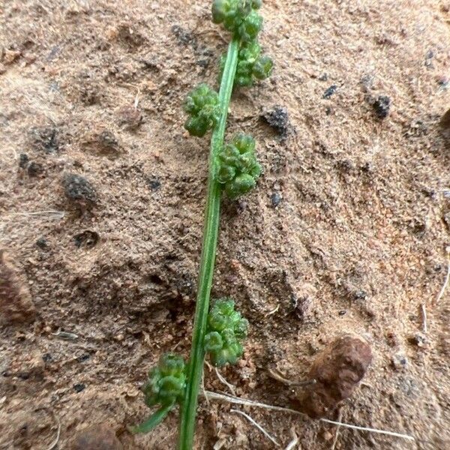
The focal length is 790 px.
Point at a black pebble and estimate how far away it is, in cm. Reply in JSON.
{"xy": [78, 188], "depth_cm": 5.9}
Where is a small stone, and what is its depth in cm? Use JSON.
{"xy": [335, 375], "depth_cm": 5.5}
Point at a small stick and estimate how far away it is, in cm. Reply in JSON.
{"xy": [298, 413], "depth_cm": 5.7}
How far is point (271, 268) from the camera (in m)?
0.059
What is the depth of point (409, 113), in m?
0.064
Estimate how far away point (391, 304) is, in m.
0.060
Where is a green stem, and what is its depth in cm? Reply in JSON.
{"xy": [205, 259], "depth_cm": 5.7}
